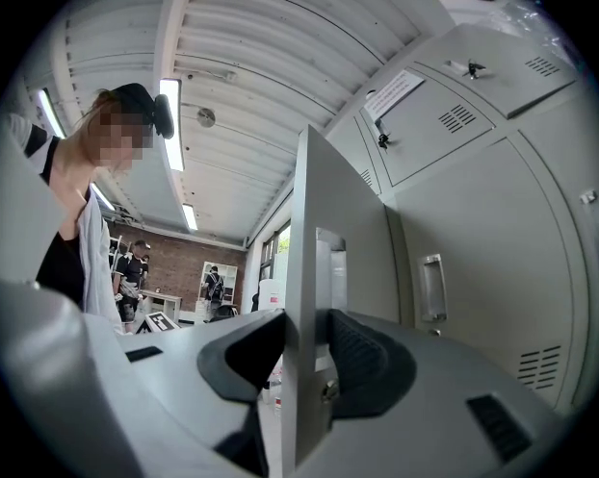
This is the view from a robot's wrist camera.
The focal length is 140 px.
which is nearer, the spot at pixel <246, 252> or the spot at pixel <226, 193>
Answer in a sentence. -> Measured from the camera, the closer of the spot at pixel <246, 252> and the spot at pixel <226, 193> is the spot at pixel <226, 193>.
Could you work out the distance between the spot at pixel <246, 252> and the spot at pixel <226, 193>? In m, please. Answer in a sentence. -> The spot at pixel <246, 252> and the spot at pixel <226, 193> sit about 2.45 metres from each other.
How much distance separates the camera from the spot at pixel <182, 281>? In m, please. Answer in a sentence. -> In camera coordinates, the spot at pixel <182, 281> has a depth of 3.53 metres.
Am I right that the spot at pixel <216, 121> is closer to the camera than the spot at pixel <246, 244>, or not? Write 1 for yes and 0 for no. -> 1
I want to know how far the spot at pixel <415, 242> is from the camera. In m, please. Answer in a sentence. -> In this image, the depth of the spot at pixel <415, 242> is roughly 0.22 metres.
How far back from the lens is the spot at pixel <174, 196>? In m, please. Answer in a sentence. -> The camera is separated from the spot at pixel <174, 196> by 2.32 metres.
